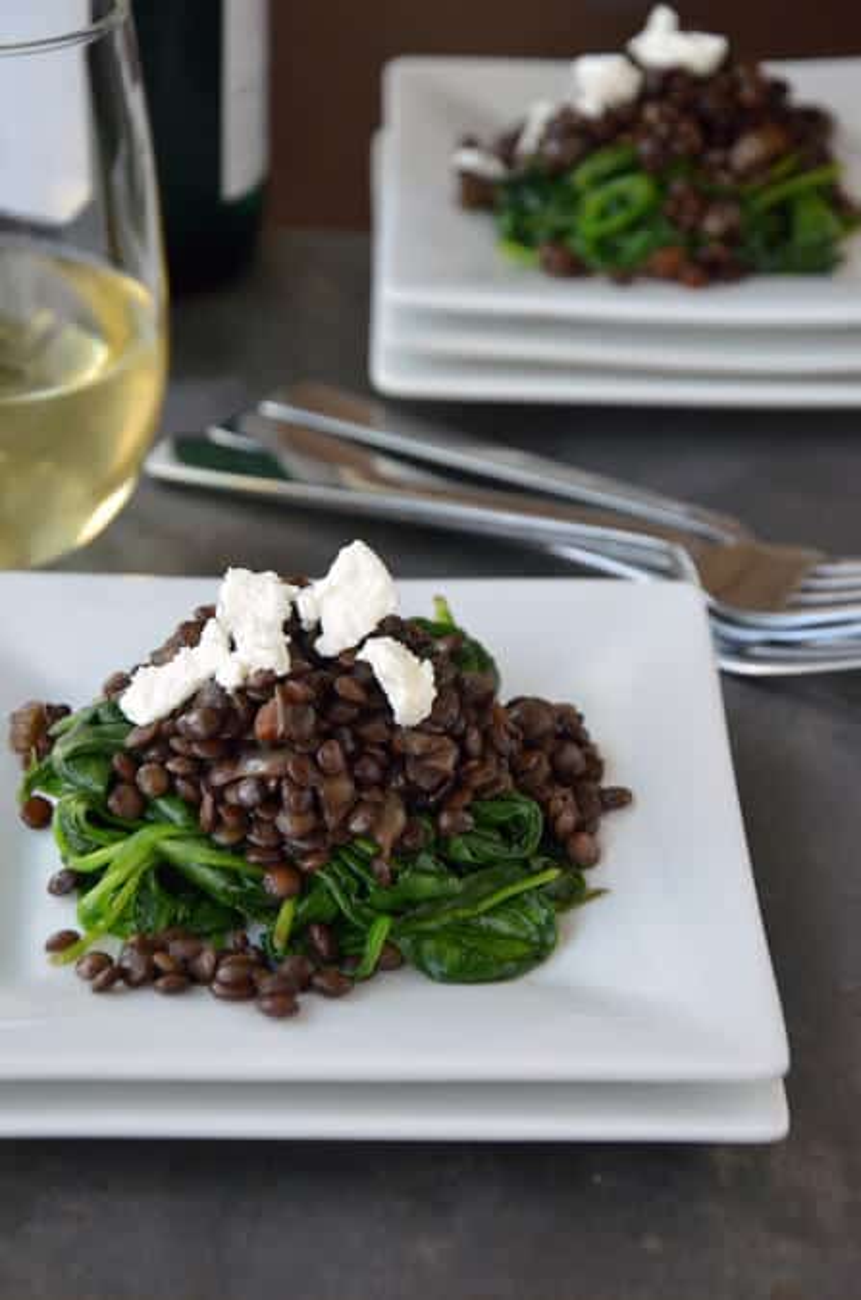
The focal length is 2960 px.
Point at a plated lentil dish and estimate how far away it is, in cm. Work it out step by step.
Position in the image: (311, 802)
Endpoints: (22, 807), (628, 796)
Size in the image = √((628 - 22)² + (807 - 796)²) = 606 px
True size ≈ 12.5 cm
Depth = focal length · true size / size in the image = 2960 · 12.5 / 606 = 61.1 cm
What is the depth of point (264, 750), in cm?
60.0
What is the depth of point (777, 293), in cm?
86.7
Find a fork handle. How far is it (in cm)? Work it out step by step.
Position in the image: (490, 461)
Endpoints: (266, 399), (744, 534)
Size in the image = √((744 - 266)² + (534 - 399)²) = 497 px
True size ≈ 14.1 cm
Depth = focal length · true size / size in the image = 2960 · 14.1 / 497 = 84.0 cm
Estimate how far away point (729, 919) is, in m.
0.608
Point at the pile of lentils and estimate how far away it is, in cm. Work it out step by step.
Position in the image: (322, 792)
Endpoints: (56, 873), (582, 728)
Size in the image = √((582 - 56)² + (873 - 728)²) = 546 px
True size ≈ 11.1 cm
Depth = focal length · true size / size in the image = 2960 · 11.1 / 546 = 60.2 cm
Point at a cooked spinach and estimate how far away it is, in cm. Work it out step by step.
Position in the image: (222, 888)
Endpoints: (26, 796), (586, 900)
Size in the image = √((586 - 26)² + (900 - 796)²) = 570 px
True size ≈ 11.8 cm
Depth = focal length · true size / size in the image = 2960 · 11.8 / 570 = 61.3 cm
